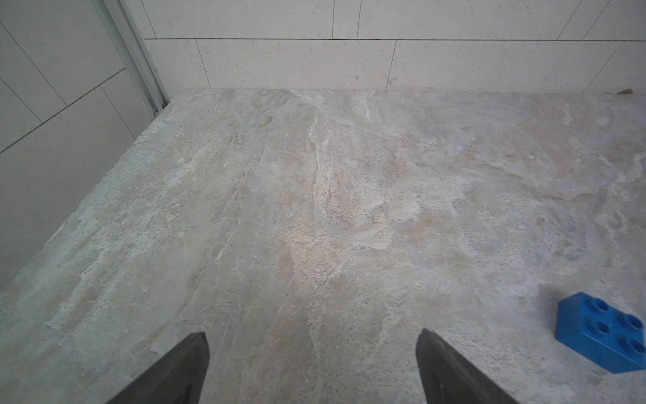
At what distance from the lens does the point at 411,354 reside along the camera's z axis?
145 millimetres

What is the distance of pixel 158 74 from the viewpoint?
38.9 centimetres

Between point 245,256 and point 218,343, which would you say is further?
point 245,256

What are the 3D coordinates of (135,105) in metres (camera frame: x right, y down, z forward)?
(-0.287, -0.163, 0.365)

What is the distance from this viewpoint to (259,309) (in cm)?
16.3

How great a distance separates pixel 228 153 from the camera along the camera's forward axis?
0.27 m

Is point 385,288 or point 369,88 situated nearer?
point 385,288

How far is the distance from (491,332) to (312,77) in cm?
39.4

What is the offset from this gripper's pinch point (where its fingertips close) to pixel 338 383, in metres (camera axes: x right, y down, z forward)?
(0.015, 0.046, 0.041)

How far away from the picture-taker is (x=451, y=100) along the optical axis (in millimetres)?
360

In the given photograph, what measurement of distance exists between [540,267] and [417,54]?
335mm

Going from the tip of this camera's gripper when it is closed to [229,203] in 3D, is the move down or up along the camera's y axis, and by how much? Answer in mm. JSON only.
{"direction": "up", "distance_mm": 59}

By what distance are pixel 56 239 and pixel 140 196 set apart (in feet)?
0.23

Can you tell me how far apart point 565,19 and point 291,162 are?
0.46 metres

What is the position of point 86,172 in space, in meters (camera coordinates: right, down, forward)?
(-0.299, -0.051, 0.298)

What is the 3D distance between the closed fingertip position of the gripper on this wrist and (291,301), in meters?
0.07

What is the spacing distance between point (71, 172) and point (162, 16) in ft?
0.80

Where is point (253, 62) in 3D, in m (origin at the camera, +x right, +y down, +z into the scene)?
(-0.099, -0.232, 0.374)

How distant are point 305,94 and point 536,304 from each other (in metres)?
0.36

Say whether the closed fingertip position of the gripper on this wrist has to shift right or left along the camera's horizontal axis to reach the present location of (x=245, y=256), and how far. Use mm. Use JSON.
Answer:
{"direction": "left", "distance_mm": 57}

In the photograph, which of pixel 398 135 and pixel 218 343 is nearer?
pixel 218 343

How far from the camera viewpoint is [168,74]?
388mm

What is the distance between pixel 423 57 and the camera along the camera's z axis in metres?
0.37

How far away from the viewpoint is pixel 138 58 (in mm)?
360

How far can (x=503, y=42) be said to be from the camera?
35.2cm

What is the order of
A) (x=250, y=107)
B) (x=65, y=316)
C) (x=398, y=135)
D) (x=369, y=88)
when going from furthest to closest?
(x=369, y=88), (x=250, y=107), (x=398, y=135), (x=65, y=316)

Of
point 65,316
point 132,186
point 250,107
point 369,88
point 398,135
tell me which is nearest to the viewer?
point 65,316
